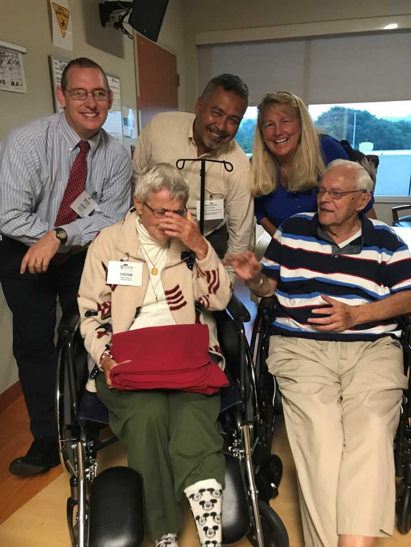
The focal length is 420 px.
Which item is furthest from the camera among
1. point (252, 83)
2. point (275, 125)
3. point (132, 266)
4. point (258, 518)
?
point (252, 83)

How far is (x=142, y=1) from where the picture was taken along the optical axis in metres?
2.95

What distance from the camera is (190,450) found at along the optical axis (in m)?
1.29

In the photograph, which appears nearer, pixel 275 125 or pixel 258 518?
pixel 258 518

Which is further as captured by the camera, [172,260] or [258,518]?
[172,260]

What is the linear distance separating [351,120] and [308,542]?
15.1 feet

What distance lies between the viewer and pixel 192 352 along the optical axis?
1.45 meters

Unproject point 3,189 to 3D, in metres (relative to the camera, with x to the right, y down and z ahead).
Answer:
(-0.75, -0.31, 1.58)

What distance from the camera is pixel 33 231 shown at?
161 centimetres

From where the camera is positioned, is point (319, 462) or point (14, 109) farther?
point (14, 109)

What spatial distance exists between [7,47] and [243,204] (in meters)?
1.44

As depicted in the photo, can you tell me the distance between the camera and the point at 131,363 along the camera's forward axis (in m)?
1.38

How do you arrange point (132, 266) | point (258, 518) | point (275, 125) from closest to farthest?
point (258, 518), point (132, 266), point (275, 125)

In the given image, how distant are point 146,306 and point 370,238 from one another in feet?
2.97

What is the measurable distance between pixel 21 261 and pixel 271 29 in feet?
13.3

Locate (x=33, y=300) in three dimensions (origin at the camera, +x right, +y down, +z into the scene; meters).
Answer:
(-0.73, 0.12, 1.79)

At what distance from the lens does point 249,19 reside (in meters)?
4.57

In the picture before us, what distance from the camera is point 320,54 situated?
463cm

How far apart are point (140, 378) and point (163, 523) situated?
0.43m

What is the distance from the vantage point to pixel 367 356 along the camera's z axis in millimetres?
1576

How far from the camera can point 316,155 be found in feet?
6.15

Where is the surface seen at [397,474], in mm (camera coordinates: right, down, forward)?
(711, 744, 1564)

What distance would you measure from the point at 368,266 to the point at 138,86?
2879mm
